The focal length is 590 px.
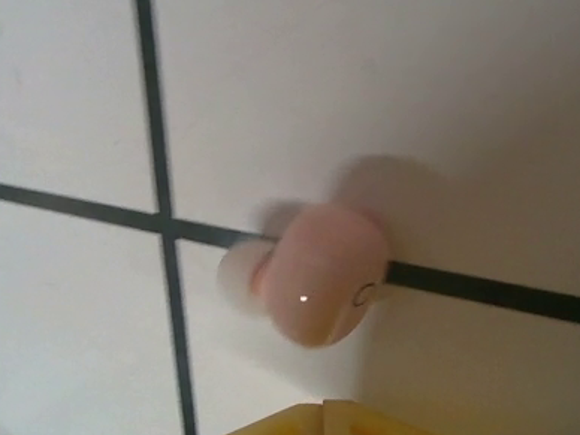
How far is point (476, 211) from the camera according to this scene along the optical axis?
0.255 feet

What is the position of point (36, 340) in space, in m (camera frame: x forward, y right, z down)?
(0.138, -0.058, 0.028)

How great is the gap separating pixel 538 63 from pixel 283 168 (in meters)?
0.039

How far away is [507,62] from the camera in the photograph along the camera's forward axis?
69mm

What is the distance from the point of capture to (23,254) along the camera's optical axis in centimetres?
12.9

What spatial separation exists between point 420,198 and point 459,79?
0.017 meters

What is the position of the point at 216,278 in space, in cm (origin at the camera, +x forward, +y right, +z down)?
(10.4, -1.3, 1.1)

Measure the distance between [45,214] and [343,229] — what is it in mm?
68

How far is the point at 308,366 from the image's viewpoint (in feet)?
0.332

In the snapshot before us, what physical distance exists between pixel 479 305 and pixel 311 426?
0.094 feet

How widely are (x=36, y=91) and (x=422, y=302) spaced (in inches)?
3.07

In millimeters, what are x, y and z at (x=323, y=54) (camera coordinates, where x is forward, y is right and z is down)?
(80, 5, -22)

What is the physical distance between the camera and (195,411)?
120mm

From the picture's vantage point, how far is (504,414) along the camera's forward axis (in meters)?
0.086

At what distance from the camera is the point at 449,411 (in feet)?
0.299

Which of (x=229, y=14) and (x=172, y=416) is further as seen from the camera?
(x=172, y=416)

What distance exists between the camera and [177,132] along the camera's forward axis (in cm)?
9.7

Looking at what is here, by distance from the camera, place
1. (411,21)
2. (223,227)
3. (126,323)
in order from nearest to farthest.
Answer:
(411,21) → (223,227) → (126,323)

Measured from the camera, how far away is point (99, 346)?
0.127 metres

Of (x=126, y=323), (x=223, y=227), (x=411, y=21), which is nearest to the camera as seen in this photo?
(x=411, y=21)

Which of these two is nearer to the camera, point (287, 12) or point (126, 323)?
point (287, 12)
